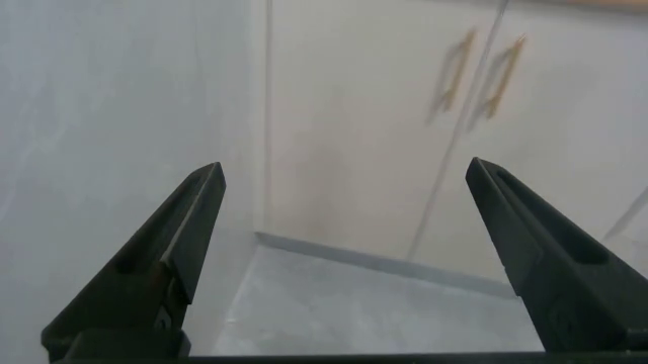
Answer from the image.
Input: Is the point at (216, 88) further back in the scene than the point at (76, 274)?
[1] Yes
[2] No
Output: [1] Yes
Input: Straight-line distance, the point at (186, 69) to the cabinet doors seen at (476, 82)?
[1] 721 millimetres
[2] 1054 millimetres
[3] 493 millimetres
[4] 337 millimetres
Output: [3] 493 millimetres
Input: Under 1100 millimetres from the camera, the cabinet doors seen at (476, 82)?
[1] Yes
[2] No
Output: [1] Yes
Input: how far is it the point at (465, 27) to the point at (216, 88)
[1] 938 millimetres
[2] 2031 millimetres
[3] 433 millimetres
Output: [3] 433 millimetres
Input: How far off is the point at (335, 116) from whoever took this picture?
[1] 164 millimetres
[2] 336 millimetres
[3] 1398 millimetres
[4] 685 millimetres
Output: [4] 685 millimetres
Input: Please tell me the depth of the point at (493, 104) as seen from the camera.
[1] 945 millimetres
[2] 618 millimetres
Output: [2] 618 millimetres
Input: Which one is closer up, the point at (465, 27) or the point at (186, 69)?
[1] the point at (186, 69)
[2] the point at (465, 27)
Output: [1] the point at (186, 69)
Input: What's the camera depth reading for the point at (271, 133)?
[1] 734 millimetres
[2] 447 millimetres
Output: [1] 734 millimetres
